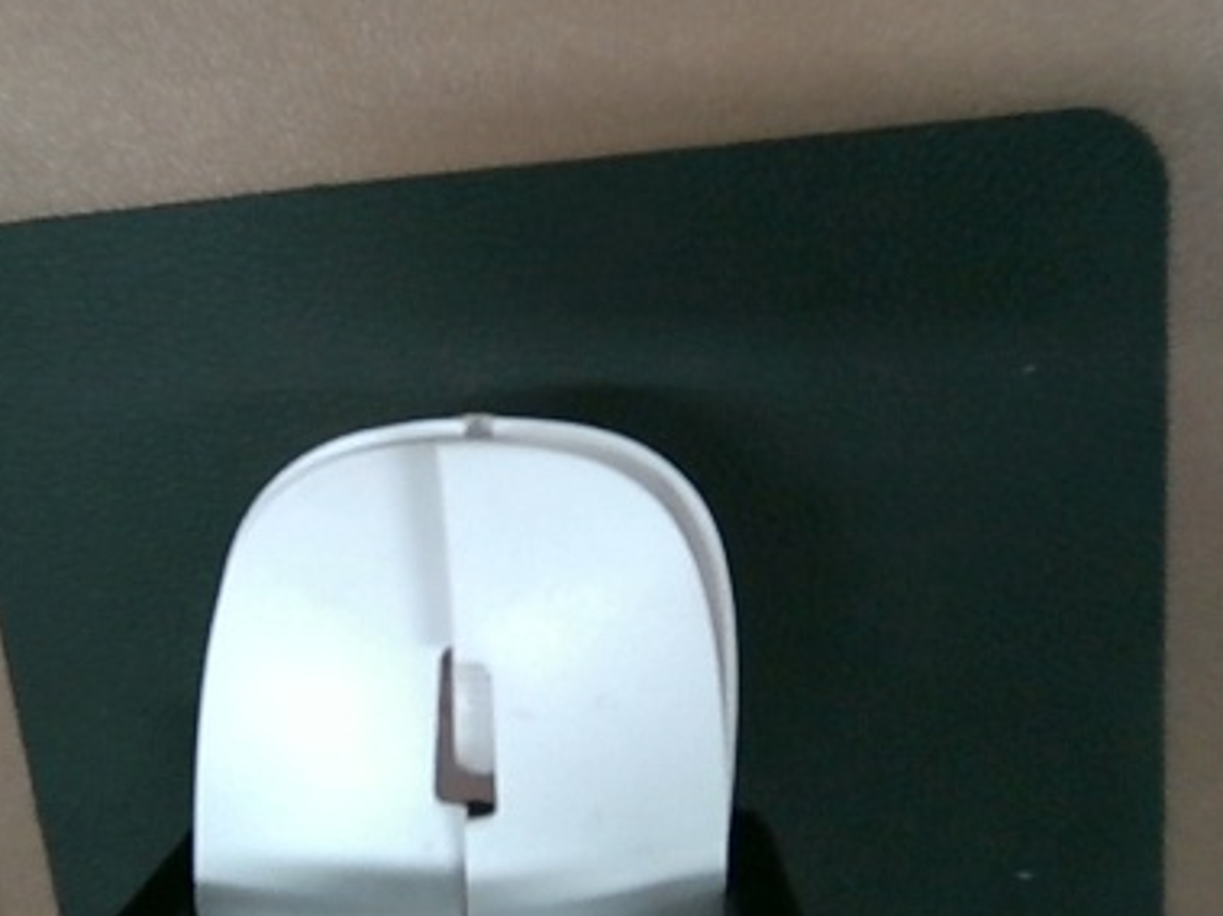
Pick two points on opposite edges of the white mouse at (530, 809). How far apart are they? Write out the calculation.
Actual size ≈ 5.8 cm
Edge pixels: (195, 809), (727, 809)
Size in the image = 727 - 195 = 532 px
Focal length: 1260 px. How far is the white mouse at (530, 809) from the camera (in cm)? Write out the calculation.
Depth = focal length * actual size / size in the image = 1260 * 5.8 / 532 = 13.7 cm
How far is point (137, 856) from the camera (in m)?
0.183
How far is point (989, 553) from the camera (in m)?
0.169
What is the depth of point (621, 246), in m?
0.162
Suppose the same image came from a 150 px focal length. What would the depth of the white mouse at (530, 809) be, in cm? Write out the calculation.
Depth = focal length * actual size / size in the image = 150 * 5.8 / 532 = 1.6 cm
